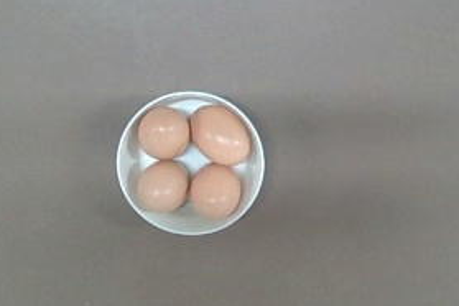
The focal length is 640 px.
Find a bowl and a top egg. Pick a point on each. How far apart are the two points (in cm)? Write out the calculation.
Bowl: pixel (183, 221), depth ≈ 52.6 cm
Top egg: pixel (165, 125), depth ≈ 50.8 cm
Offset across the image ≈ 8.0 cm
Depth offset = 52.6 - 50.8 = 1.8 cm
Straight-line distance = √(offset across the image² + depth offset²) = √(8.0² + 1.8²) = 8.2 cm
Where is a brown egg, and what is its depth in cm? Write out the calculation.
Position in the image: (219, 134)
Opposite edges: (196, 111), (244, 158)
Apparent size = √((244 - 196)² + (158 - 111)²) = 67 px
Real size ≈ 5.6 cm
Distance = focal length × real size / apparent size = 640 × 5.6 / 67 = 53.5 cm
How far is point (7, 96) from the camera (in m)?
0.554
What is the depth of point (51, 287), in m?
0.580
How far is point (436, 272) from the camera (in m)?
0.578
